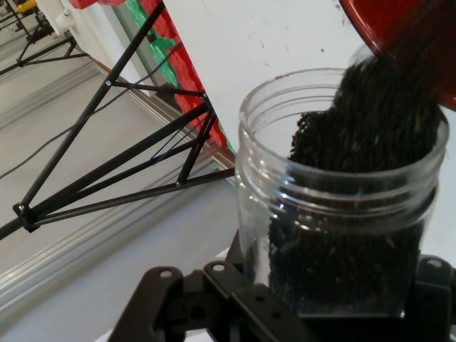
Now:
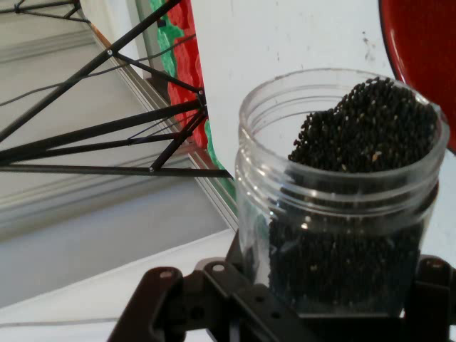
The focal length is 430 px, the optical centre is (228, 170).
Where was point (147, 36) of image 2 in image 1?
[141, 54]
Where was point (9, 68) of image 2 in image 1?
[28, 120]
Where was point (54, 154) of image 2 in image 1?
[86, 193]
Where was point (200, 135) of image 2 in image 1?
[218, 135]
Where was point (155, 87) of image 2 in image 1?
[165, 99]
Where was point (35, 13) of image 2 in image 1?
[37, 61]
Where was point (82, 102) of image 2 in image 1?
[102, 133]
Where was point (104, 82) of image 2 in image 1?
[117, 108]
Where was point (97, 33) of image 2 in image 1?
[98, 63]
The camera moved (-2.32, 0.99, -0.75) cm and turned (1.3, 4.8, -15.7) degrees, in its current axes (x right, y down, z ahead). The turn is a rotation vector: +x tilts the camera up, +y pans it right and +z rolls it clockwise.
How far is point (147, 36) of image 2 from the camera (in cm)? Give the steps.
Same point in image 1: (141, 54)
Lens distortion: small
Without the rotation = (141, 54) rotated by (-1.3, -4.8, 15.7) degrees = (138, 38)
Parallax in x = 138 - 147 = -9 px, too small to triangulate
Estimated depth ≈ 124.5 cm
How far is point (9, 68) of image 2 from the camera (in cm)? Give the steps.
Same point in image 1: (28, 120)
Lens distortion: small
Without the rotation = (28, 120) rotated by (-1.3, -4.8, 15.7) degrees = (5, 69)
Parallax in x = 5 - 9 = -4 px, too small to triangulate
Estimated depth ≈ 251.8 cm
